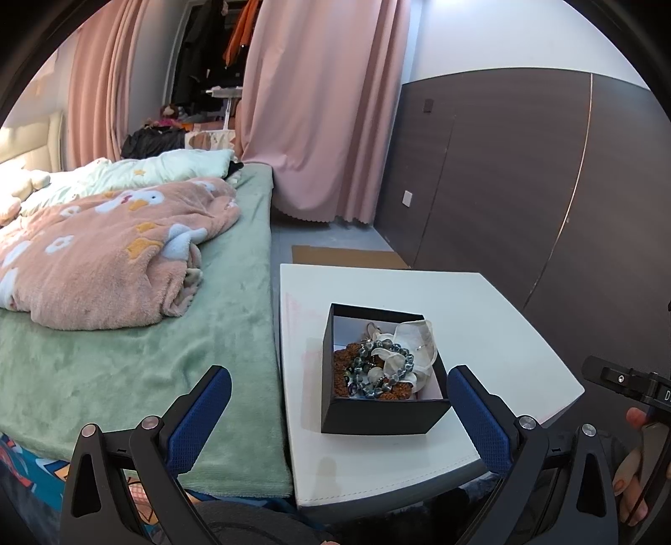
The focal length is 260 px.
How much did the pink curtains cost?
The photo can't show that.
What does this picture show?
A bedroom seen from a gripper's camera, with an open black box of beaded items on a white table beside a bed with green bedding and a pink blanket.
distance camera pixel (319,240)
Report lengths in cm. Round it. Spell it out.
one hundred sixty-two centimetres
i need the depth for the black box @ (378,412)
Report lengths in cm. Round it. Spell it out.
eighteen centimetres
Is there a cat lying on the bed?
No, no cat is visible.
